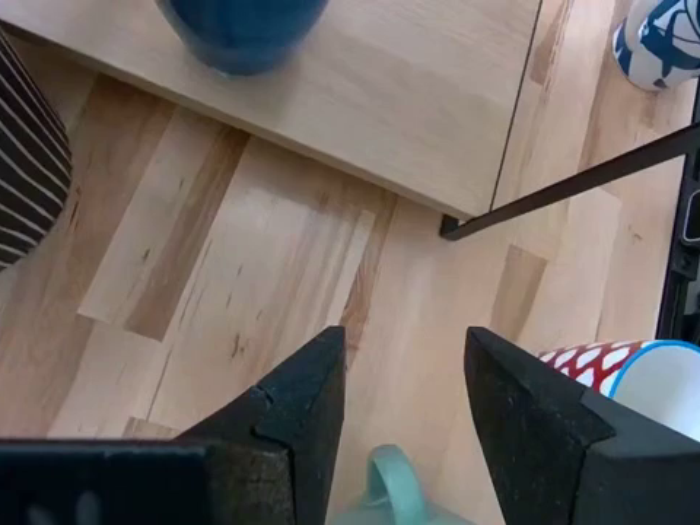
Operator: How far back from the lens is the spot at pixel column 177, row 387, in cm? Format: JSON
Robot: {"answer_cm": 25.3}
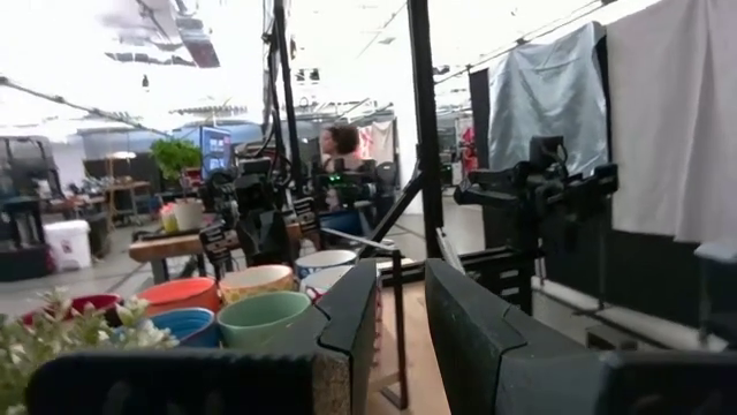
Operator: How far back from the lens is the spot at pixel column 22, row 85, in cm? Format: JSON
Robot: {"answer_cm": 461.5}
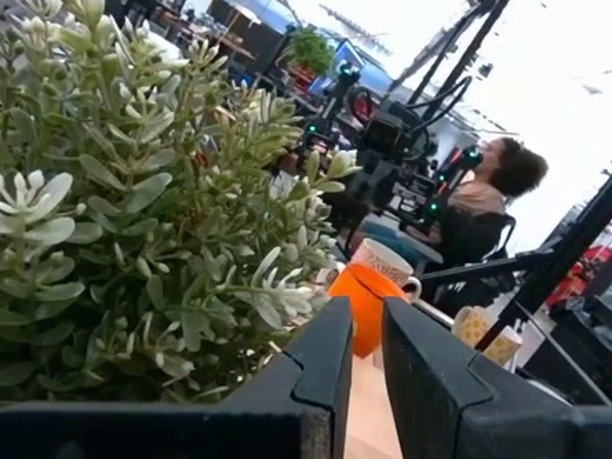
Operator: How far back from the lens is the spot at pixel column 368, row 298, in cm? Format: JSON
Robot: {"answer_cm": 48.9}
